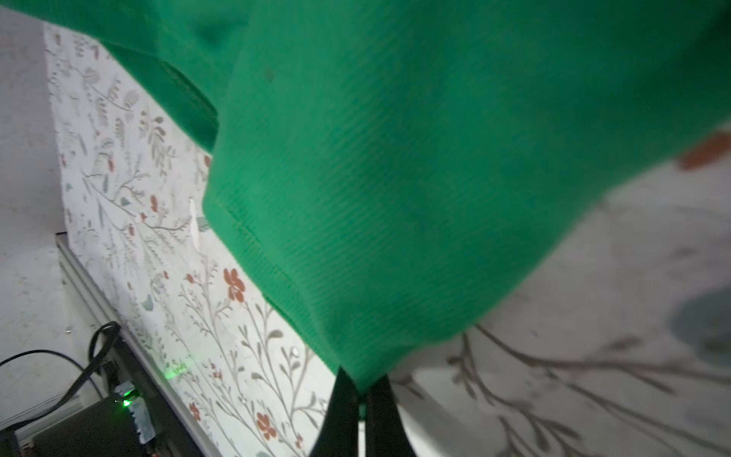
(1) i need the depth for the spot at (x=267, y=68)
a: 1.3 in b: 5.7 in c: 0.6 in d: 2.7 in
Solution: d
(2) farther from camera: the spot at (x=527, y=267) than the spot at (x=123, y=114)?
a: No b: Yes
Solution: a
(3) Measure the spot at (x=355, y=354) to the spot at (x=220, y=253), straight line.
a: 2.3 in b: 4.1 in c: 12.6 in d: 7.2 in
Solution: b
(4) What is the distance between the camera and the spot at (x=355, y=354)?
a: 6.6 in b: 3.3 in c: 26.6 in d: 13.2 in
Solution: b
(5) At what distance from the camera does the spot at (x=537, y=256) appear?
a: 5.4 in b: 1.2 in c: 2.5 in
Solution: c
